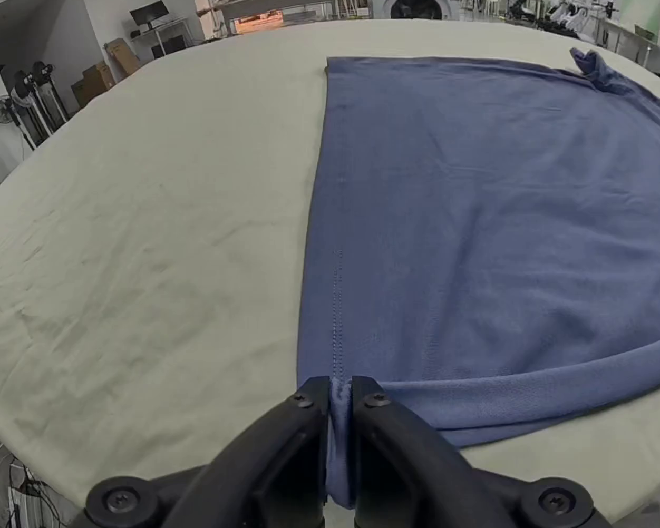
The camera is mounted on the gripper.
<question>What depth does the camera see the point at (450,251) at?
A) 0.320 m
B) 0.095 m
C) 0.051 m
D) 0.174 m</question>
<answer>D)</answer>
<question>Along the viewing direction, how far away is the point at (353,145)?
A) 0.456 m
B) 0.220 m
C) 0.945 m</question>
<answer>B)</answer>
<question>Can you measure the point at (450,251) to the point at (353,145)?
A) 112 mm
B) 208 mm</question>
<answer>A)</answer>
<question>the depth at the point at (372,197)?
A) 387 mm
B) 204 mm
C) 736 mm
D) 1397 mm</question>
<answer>B)</answer>
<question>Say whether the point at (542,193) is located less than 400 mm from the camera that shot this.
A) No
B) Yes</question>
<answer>B)</answer>
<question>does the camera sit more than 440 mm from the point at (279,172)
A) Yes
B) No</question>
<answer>B)</answer>
